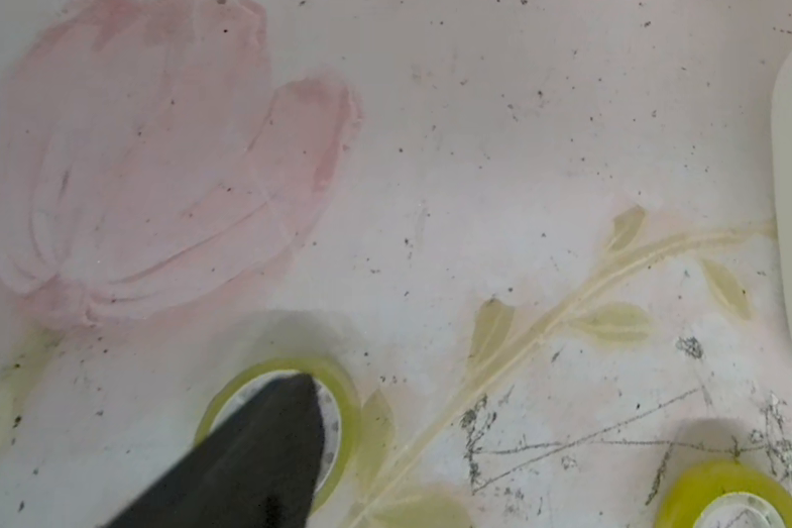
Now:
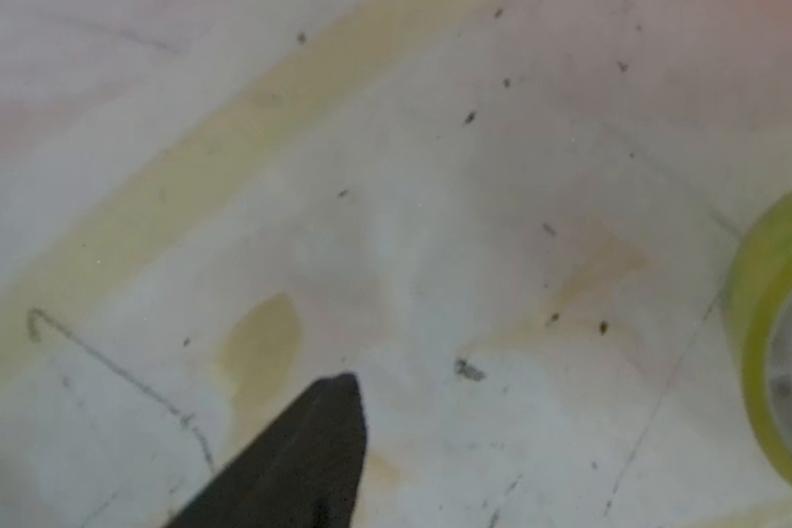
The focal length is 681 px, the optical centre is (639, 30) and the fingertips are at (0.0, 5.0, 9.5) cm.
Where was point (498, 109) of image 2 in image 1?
[37, 489]
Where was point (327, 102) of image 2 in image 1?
out of view
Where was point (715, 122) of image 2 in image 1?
[166, 401]
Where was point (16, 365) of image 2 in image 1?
out of view
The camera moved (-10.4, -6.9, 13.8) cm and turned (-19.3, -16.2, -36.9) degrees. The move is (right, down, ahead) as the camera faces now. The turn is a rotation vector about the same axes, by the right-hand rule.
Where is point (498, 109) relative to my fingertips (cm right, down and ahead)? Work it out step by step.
Same point in image 1: (37, 489)
Lens distortion: small, but non-square pixels can throw off triangulation
Depth: about 10.9 cm
Right of the camera = (x - centre x) * depth / focal length = (498 - 639) * 10.9 / 681 = -2.3 cm
Down from the camera = (y - centre y) * depth / focal length = (109 - 30) * 10.9 / 681 = 1.3 cm
Offset = (right, down, depth) - fingertips = (-2.3, 1.3, 10.9) - (0.0, 5.0, 9.5) = (-2.3, -3.7, 1.4) cm
Would closing now pinch that exact spot? no
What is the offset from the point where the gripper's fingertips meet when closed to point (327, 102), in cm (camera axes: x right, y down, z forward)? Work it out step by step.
Same point in image 1: out of view, so can't triangulate
Depth: about 10.8 cm
Right of the camera = (x - centre x) * depth / focal length = (327 - 639) * 10.8 / 681 = -4.9 cm
Down from the camera = (y - centre y) * depth / focal length = (102 - 30) * 10.8 / 681 = 1.1 cm
Offset = (right, down, depth) - fingertips = (-4.9, 1.1, 10.8) - (0.0, 5.0, 9.5) = (-4.9, -3.9, 1.3) cm
Would closing now pinch that exact spot? no
